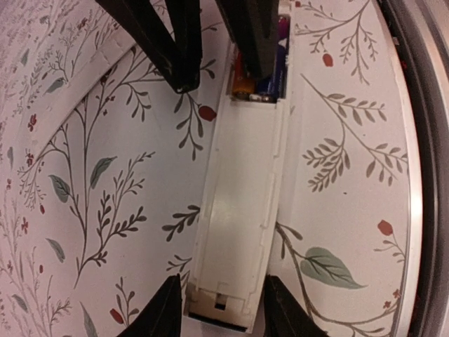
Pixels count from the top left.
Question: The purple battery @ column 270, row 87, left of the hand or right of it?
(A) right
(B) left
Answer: A

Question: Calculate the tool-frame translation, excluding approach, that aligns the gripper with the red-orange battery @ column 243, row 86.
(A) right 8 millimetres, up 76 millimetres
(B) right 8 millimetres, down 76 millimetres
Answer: A

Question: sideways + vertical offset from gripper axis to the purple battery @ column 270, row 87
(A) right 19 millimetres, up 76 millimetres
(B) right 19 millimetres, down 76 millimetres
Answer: A

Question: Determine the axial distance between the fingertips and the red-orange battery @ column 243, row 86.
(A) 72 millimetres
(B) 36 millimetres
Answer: B

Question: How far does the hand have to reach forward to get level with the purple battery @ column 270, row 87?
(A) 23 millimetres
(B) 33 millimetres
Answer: B

